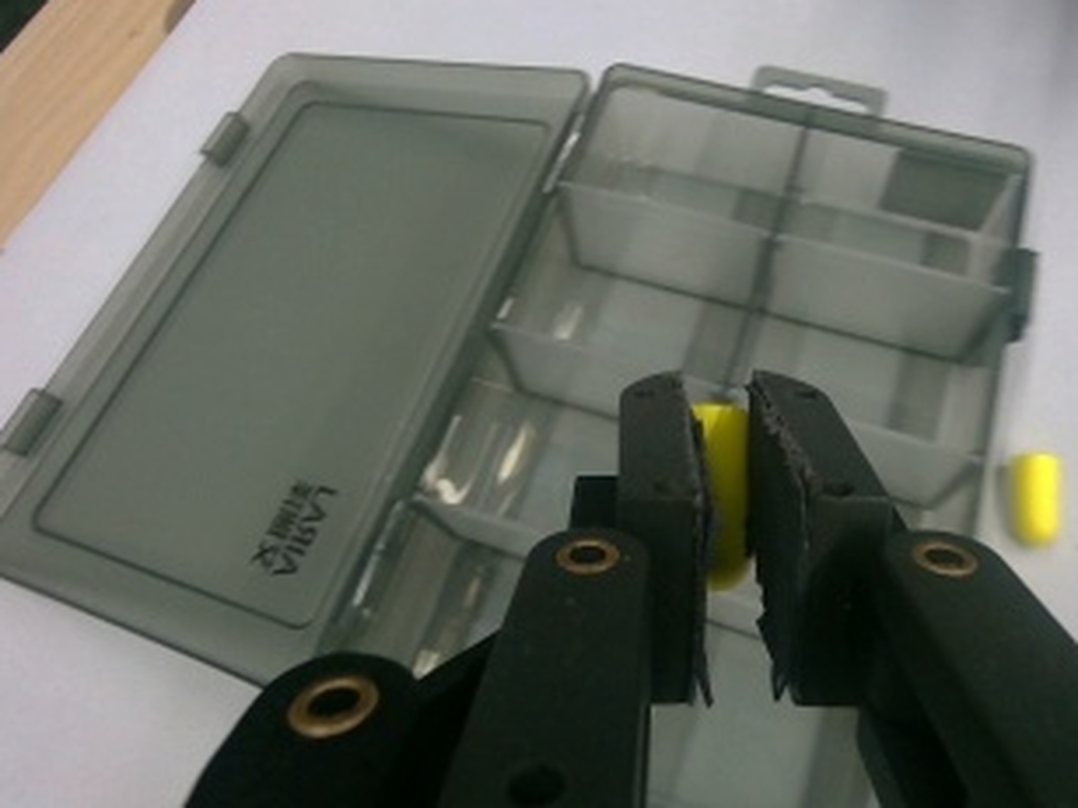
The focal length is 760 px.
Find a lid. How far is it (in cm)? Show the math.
Location: (183, 498)
Opposite edges: (115, 618), (429, 65)
Size in the image = sqrt((429 - 115)^2 + (618 - 65)^2) = 636 px
True size ≈ 20.2 cm
Distance = focal length * true size / size in the image = 760 * 20.2 / 636 = 24.1 cm
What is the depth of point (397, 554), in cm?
18.3
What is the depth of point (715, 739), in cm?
19.5
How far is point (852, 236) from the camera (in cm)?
25.5
